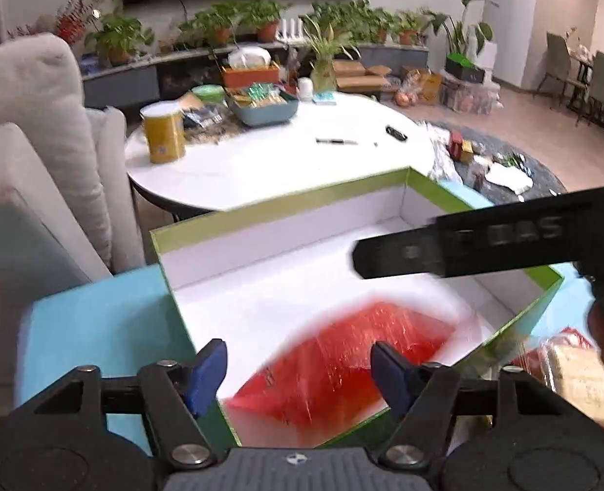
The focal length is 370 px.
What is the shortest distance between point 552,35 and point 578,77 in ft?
2.431

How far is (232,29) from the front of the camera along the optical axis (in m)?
1.976

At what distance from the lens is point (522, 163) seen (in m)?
0.999

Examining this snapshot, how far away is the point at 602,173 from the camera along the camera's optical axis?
2.085 metres

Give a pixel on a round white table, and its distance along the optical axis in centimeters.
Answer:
(272, 165), 72.8 centimeters

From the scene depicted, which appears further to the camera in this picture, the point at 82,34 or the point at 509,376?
the point at 82,34

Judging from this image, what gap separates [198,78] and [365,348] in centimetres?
220.8

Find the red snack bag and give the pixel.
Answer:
(345, 366)

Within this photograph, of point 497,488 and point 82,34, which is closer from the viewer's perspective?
point 497,488

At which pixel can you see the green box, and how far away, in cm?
(277, 214), 32.8 cm

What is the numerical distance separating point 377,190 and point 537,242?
0.297 m

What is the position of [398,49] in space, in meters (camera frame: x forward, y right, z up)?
(2.391, 0.717, 1.470)

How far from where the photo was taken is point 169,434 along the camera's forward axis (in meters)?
0.063

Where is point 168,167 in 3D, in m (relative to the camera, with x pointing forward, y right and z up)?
(0.722, -0.279, 0.166)

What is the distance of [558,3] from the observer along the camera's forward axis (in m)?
2.837

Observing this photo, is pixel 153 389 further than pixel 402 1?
No

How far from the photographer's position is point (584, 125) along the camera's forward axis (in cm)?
301.2

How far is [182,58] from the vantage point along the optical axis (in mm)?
1867

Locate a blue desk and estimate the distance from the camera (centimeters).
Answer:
(101, 317), 28.9 centimeters

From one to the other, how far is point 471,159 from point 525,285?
797 mm

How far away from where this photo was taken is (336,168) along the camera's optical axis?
0.723m
